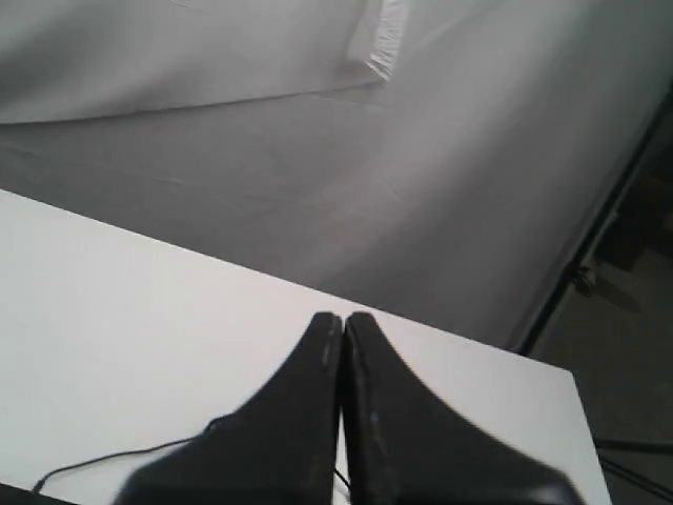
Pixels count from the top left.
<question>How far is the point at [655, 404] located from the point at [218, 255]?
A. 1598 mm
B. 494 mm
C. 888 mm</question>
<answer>A. 1598 mm</answer>
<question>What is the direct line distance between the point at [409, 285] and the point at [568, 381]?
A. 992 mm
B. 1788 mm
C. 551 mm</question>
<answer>C. 551 mm</answer>
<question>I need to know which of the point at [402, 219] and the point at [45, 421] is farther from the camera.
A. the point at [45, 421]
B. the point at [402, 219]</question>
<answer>B. the point at [402, 219]</answer>
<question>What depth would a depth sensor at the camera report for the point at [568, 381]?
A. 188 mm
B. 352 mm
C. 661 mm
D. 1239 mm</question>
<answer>C. 661 mm</answer>
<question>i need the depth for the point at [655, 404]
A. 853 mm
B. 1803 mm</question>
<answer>B. 1803 mm</answer>
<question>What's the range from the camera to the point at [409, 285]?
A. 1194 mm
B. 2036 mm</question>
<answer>A. 1194 mm</answer>
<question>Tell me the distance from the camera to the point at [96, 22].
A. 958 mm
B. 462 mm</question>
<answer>A. 958 mm</answer>
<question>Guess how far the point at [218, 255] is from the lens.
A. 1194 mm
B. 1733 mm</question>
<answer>A. 1194 mm</answer>
